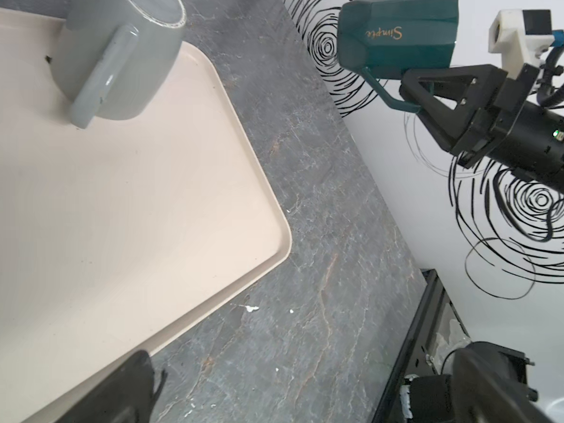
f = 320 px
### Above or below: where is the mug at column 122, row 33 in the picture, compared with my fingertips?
Above.

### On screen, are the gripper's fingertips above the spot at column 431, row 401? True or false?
True.

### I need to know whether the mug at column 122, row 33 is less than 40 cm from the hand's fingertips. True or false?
True.

